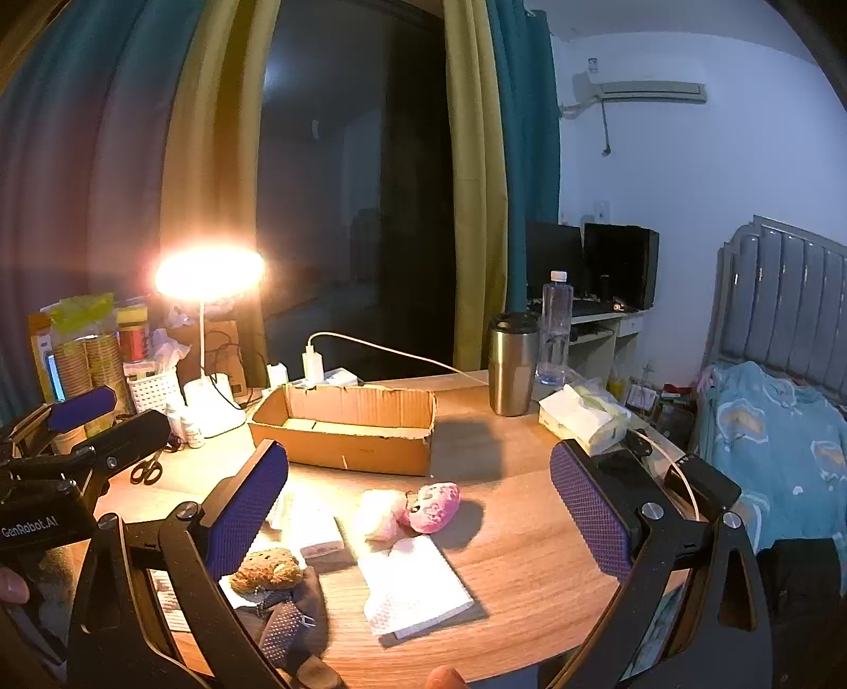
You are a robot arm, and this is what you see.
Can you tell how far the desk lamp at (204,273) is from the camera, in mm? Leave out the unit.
356
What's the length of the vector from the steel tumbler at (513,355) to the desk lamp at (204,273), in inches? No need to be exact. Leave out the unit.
18
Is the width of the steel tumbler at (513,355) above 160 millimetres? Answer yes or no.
no
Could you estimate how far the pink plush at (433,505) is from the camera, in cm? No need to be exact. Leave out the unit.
32
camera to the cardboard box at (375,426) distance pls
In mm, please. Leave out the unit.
519
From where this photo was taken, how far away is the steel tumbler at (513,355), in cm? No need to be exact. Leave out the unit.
50
